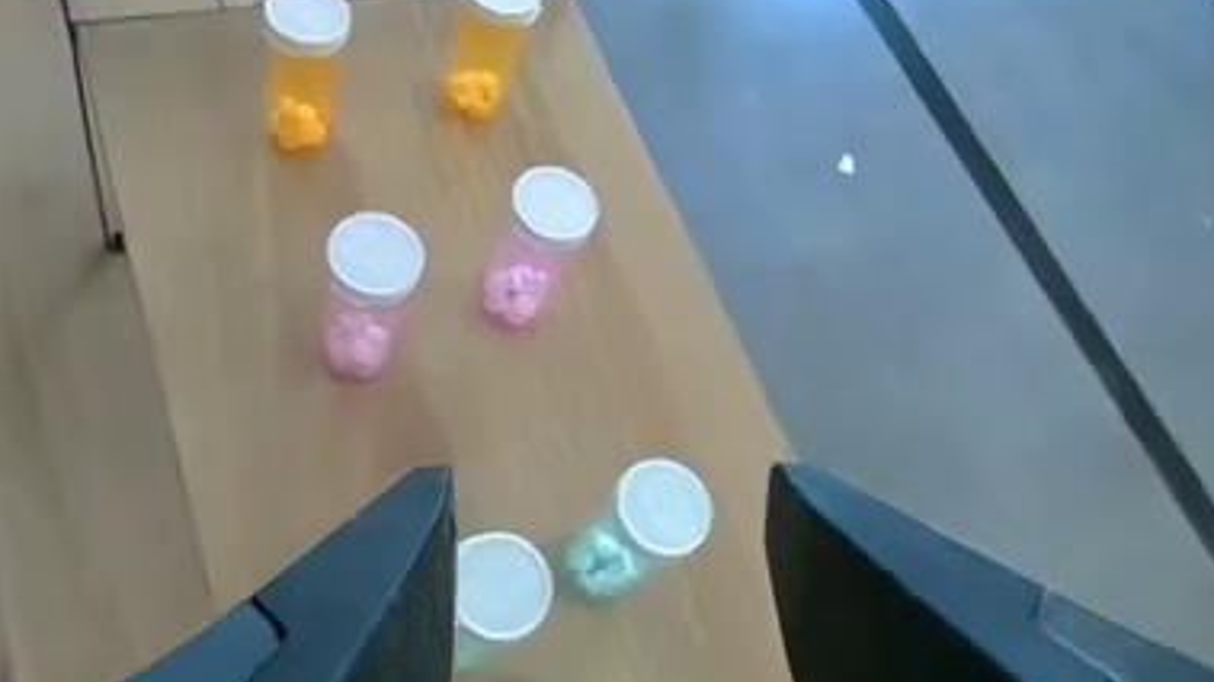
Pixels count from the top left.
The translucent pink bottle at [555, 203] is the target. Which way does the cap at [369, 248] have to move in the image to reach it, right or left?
Right.

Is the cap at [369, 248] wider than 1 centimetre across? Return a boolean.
True

